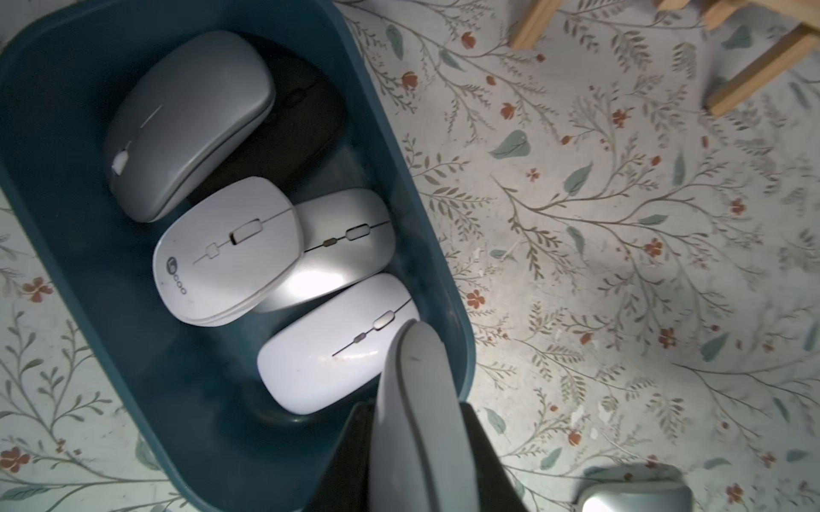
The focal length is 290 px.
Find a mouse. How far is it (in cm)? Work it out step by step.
Pixel: (326, 354)
Edge pixels: (268, 391), (413, 300)
Apparent size = sqrt((413 - 268)**2 + (391 - 300)**2) = 171 px
True size ~ 10.9 cm
Depth = focal length * true size / apparent size = 290 * 10.9 / 171 = 18.5 cm
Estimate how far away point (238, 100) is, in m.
0.144
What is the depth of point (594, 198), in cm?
23.4
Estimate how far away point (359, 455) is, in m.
0.071
